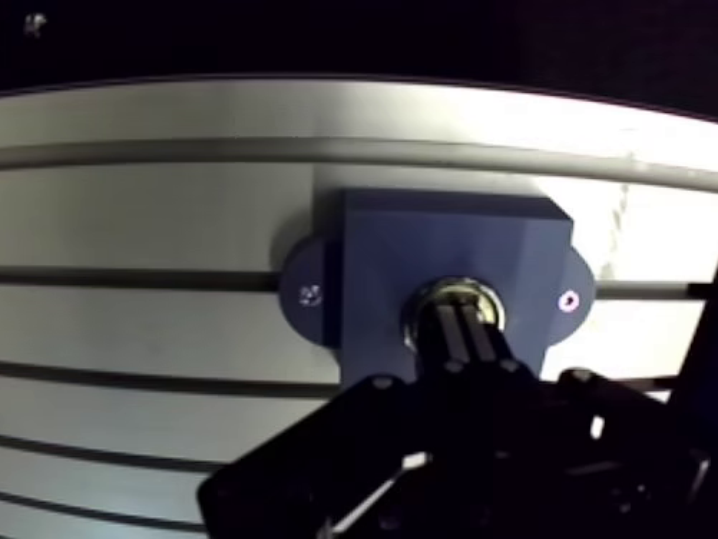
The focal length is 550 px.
**What is the depth value of the spot at <78, 106>? In cm, please.**
About 17.0 centimetres.

**The bearing at pixel <459, 291> and the blue flanged housing at pixel <370, 251>: distance? In cm, please.**
roughly 3.1 centimetres

**For the log: distance between the spot at <257, 274> and the spot at <78, 106>? In cm, please.**
Estimated: 9.3 centimetres.

**From the camera's point of view, which is nearer: the blue flanged housing at pixel <370, 251> or the spot at <257, 274>?**
the blue flanged housing at pixel <370, 251>

**depth of the bearing at pixel <459, 291>
In cm, please.**
Looks like 17.4 centimetres.

**29 centimetres: is the spot at <569, 112> farther than that from the camera? Return a boolean.**
False

**Is the spot at <72, 241> nearer than 50 centimetres to the camera or not? Return a boolean.**
True

**Quick one: depth of the spot at <218, 165>? In cm, please.**
18.2 centimetres.

